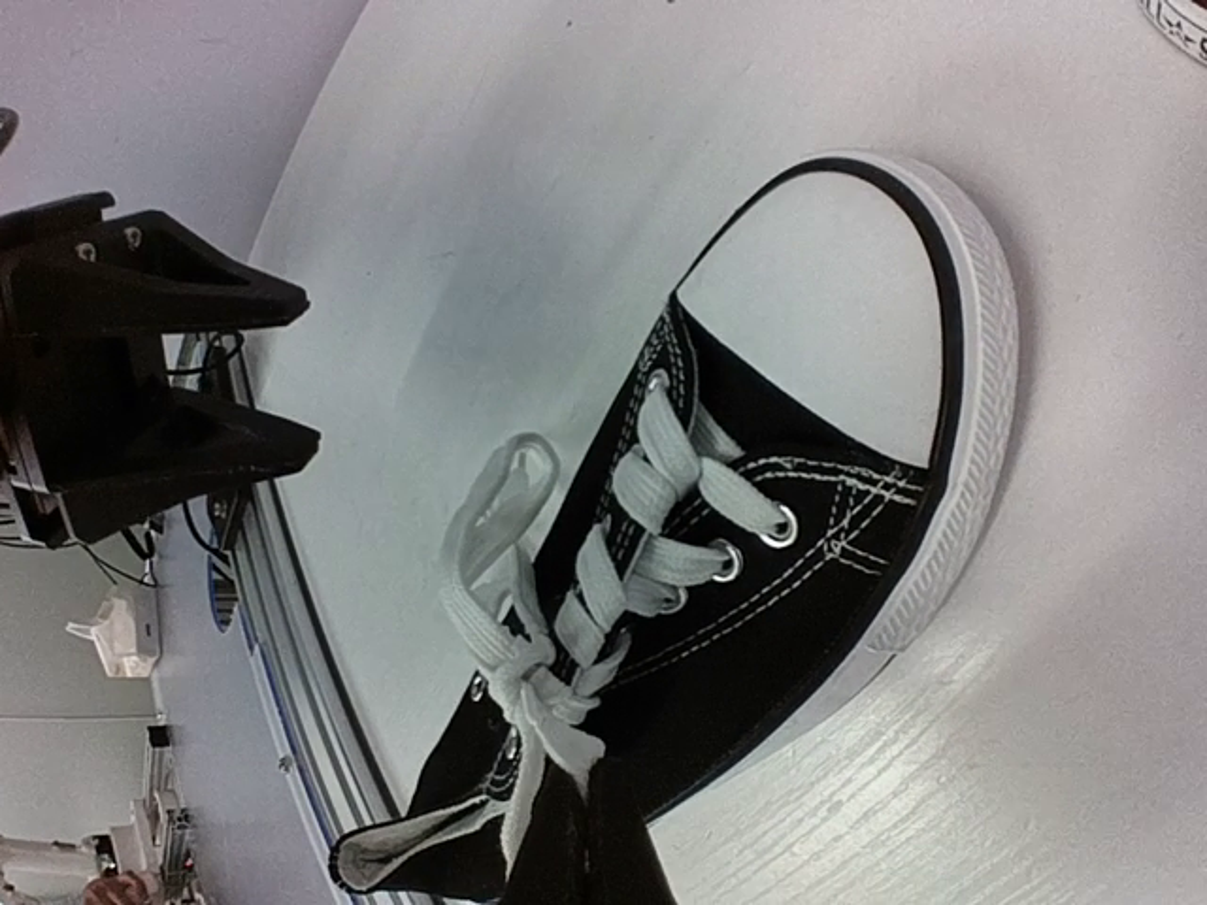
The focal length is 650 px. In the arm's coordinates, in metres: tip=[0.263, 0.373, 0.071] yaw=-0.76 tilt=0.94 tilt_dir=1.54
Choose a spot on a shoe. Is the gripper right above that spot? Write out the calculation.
Shoe: pixel (774, 510)
Going straight down, the gripper lands at: (752, 721)
Offset right in the image ≈ 0.012 m
Offset up in the image ≈ 0.044 m
Image right, in the arm's axes = (cos(yaw), sin(yaw)) = (cos(-0.76), sin(-0.76)) = (0.725, -0.689)
Image up, in the arm's axes = (-sin(yaw), cos(yaw)) = (0.689, 0.725)
Move = offset right × image right + offset up × image up = 0.012 × (0.725, -0.689) + 0.044 × (0.689, 0.725) = (0.039, 0.024) m
Goal = tip + move = (0.263, 0.373) + (0.039, 0.024) = (0.302, 0.397) m
Distance to move = √(0.039² + 0.024²) = 0.046 m
Lined up (within 0.02 m)? 0.046 ≥ 0.02, so no
